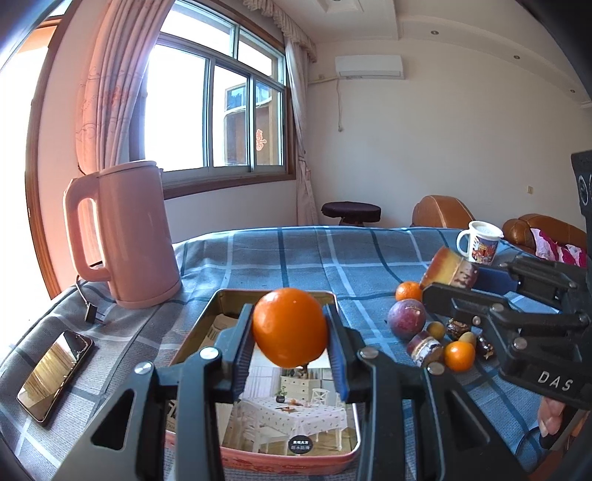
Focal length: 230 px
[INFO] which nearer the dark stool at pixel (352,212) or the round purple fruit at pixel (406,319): The round purple fruit
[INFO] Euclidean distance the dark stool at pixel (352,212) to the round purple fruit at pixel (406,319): 76 inches
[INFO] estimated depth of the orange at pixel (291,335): 4 inches
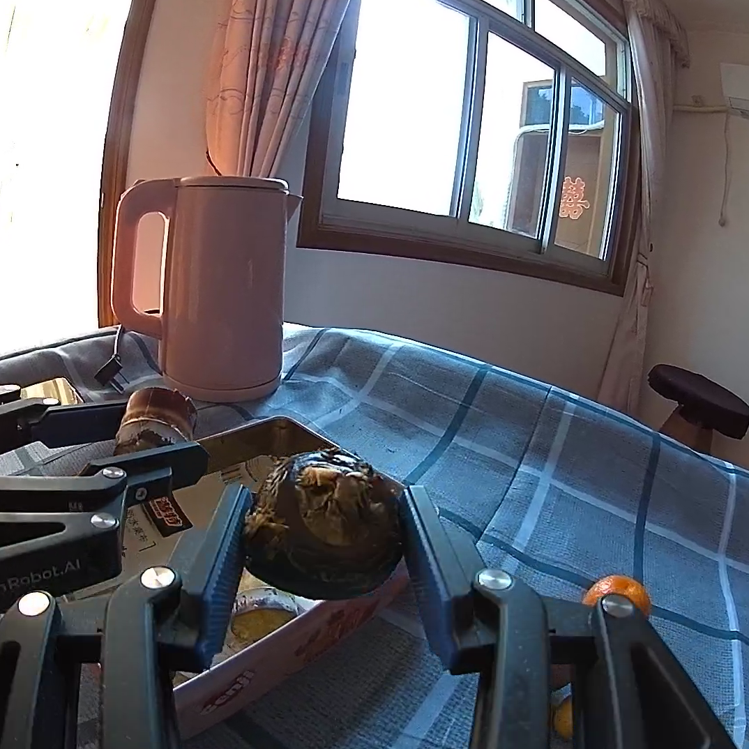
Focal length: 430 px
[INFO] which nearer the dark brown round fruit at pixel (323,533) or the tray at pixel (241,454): The dark brown round fruit
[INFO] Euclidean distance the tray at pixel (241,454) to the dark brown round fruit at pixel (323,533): 9 inches
